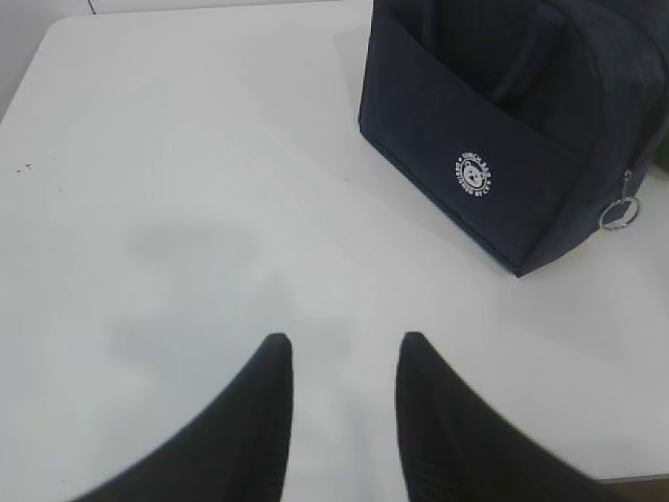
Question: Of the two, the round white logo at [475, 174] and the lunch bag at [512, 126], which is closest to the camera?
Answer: The lunch bag

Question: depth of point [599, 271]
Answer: 32.7 cm

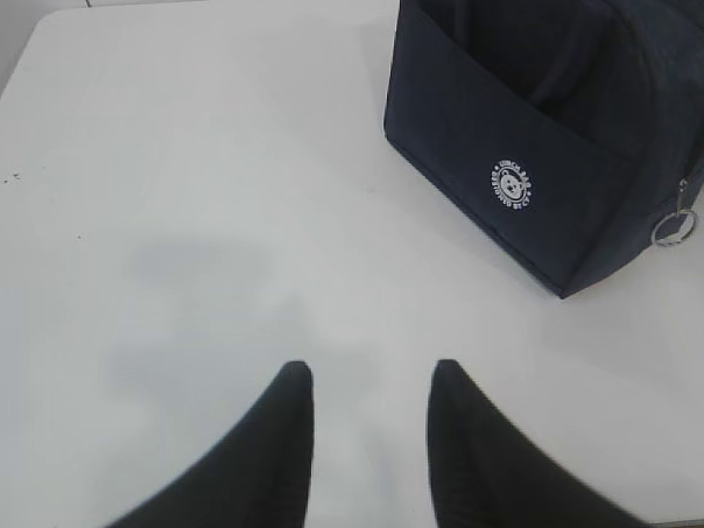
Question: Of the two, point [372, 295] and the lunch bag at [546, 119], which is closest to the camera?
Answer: The lunch bag at [546, 119]

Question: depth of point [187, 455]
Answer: 26.6 cm

